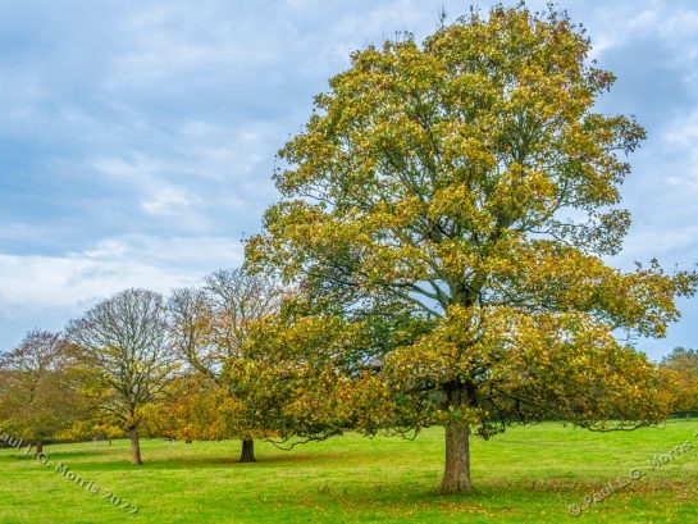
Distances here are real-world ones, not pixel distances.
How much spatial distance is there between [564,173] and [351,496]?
15.0 meters

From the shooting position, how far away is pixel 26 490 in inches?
1298

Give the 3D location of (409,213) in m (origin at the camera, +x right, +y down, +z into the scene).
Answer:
(1.97, -1.60, 21.11)

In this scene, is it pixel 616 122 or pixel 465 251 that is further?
pixel 616 122

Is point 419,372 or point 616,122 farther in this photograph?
point 616,122

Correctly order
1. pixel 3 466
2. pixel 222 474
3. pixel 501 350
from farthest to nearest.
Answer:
pixel 3 466
pixel 222 474
pixel 501 350

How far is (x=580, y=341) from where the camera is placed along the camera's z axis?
18283 millimetres

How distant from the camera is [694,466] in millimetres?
34994

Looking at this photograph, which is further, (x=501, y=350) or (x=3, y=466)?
(x=3, y=466)

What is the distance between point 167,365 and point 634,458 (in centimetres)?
3579

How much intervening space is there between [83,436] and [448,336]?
42.6 metres

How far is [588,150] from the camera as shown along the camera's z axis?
22302mm

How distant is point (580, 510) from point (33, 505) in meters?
21.4

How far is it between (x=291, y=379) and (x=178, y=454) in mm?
45563

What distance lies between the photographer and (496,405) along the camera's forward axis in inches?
932

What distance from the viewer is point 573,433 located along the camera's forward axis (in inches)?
2906

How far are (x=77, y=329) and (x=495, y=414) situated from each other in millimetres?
42109

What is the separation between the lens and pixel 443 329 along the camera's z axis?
1914cm

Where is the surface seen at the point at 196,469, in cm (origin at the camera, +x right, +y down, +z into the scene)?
(-1013, 1380, 4292)

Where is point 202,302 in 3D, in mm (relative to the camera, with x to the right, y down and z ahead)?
(-11492, 3225, 50800)

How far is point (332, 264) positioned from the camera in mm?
23286

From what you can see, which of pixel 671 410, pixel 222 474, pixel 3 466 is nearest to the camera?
pixel 671 410

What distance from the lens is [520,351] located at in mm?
18123
